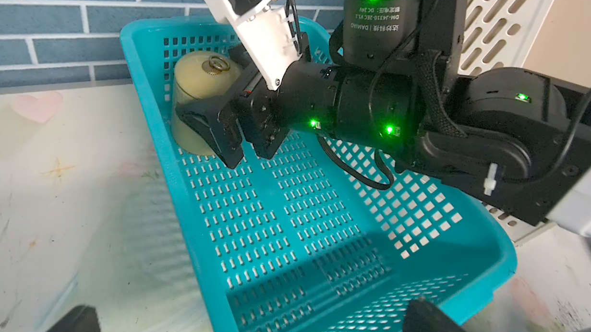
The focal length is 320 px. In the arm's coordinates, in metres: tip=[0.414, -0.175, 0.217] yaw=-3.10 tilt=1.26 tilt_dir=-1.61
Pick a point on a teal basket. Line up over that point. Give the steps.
Teal basket: at (317, 253)
Going straight down, the gripper lands: below the image
Offset right in the image ≈ 0.123 m
Offset up in the image ≈ 0.117 m
Image right, in the arm's axes = (cos(yaw), sin(yaw)) = (cos(-3.10), sin(-3.10)) = (-0.999, -0.042)
Image up, in the arm's axes = (-sin(yaw), cos(yaw)) = (0.042, -0.999)
Move = offset right × image right + offset up × image up = 0.123 × (-0.999, -0.042) + 0.117 × (0.042, -0.999) = (-0.118, -0.122) m
Target = tip + move = (0.414, -0.175) + (-0.118, -0.122) = (0.296, -0.297) m
Distance to move = √((-0.118)² + (-0.122)²) = 0.170 m
Already lined up (within 0.02 m)? 0.170 ≥ 0.02, so no
